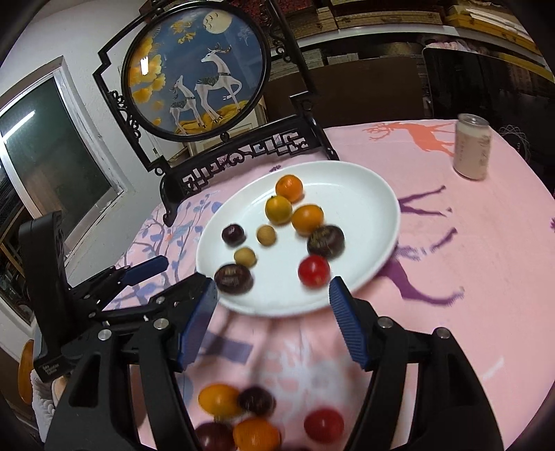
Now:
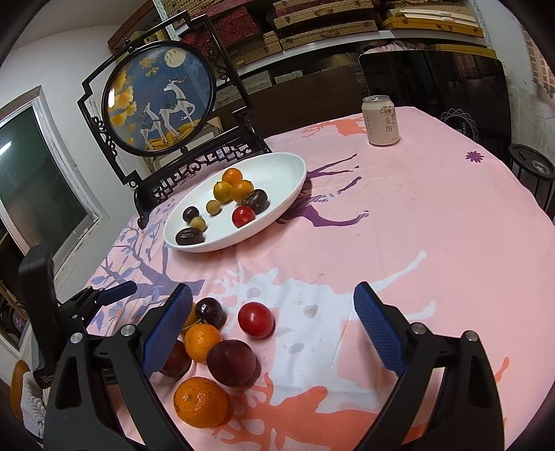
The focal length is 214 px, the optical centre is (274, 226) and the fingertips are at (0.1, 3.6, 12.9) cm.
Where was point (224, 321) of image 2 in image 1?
[280, 409]
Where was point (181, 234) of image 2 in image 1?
[222, 276]
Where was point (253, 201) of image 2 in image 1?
[326, 245]
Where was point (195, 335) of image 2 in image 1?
[249, 438]
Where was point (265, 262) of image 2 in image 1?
[337, 342]
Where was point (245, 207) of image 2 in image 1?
[317, 258]
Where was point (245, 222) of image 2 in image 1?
[317, 284]
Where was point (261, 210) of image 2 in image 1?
[334, 256]
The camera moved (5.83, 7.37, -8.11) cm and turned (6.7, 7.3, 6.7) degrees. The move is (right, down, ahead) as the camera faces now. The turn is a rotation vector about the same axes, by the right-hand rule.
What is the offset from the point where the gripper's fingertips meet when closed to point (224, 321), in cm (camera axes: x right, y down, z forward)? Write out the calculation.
Match in image 1: (280, 409)
Lens distortion: too large to triangulate
Depth by eye ≈ 19.5 cm
Right of the camera ≈ -5.0 cm
Down from the camera ≈ 9.5 cm
From the fingertips = (right, down, depth) - fingertips = (-5.0, 9.5, 19.5) - (0.1, 3.6, 12.9) = (-5.1, 5.9, 6.6) cm
If I closed now, would that point be between the fingertips? no
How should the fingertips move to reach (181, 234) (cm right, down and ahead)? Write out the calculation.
Match in image 1: (222, 276)
Lens distortion: small
Corrected for the turn = (222, 276) rotated by (-6.7, -7.3, -6.7) degrees = (198, 314)
Parallax in y = 314 - 234 = 80 px
Pixels from centre = 314 - 226 = 88 px
Depth = (focal length · move down - pixels from centre · move ahead) / parallax = (214 · 7.37 - 88 · (-8.11)) / 80 = (1577.18 - (-713.68)) / 80 = 2290.86 / 80 = 28.6 cm
Right of the camera ≈ -13.3 cm
Down from the camera ≈ 1.1 cm
From the fingertips = (right, down, depth) - fingertips = (-13.3, 1.1, 28.6) - (0.1, 3.6, 12.9) = (-13.4, -2.5, 15.7) cm
If I closed now, would that point be between the fingertips? no
